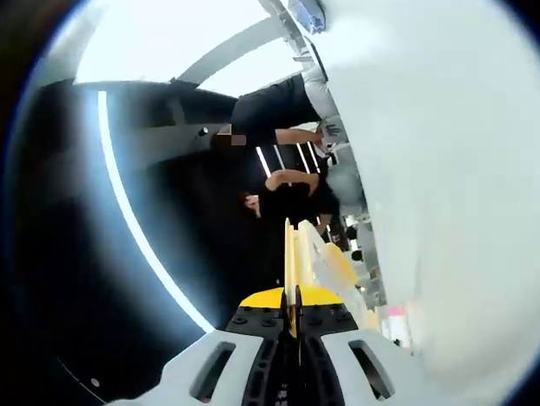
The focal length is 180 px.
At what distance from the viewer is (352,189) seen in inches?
44.30

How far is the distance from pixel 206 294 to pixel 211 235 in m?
0.885

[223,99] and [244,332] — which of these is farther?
[223,99]

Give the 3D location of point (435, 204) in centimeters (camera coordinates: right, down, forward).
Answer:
(15.8, 0.1, 12.2)

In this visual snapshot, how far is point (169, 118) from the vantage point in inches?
95.85

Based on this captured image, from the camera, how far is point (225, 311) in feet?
7.731

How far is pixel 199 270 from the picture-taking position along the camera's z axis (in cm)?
228.2

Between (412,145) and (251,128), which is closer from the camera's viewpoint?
(412,145)

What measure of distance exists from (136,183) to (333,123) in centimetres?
226.4

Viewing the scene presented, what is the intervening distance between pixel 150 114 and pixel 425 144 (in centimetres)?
312.4

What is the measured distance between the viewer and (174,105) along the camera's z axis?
2517mm

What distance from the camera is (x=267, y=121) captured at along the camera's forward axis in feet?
3.642

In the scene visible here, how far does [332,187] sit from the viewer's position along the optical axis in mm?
1192

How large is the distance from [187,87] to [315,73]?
9.965 ft

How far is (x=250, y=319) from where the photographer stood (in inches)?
2.79

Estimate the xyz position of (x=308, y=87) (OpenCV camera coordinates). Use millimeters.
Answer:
(206, -681, 899)

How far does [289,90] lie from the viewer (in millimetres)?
991

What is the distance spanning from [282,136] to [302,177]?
0.309 m

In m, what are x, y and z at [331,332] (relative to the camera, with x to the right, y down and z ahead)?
(0.024, 0.054, 0.058)

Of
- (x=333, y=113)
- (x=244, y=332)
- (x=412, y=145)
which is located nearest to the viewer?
(x=244, y=332)

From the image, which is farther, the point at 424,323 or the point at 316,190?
the point at 316,190

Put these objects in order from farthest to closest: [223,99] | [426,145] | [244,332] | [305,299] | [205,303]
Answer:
[223,99] → [205,303] → [426,145] → [305,299] → [244,332]

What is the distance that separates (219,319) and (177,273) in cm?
92.3
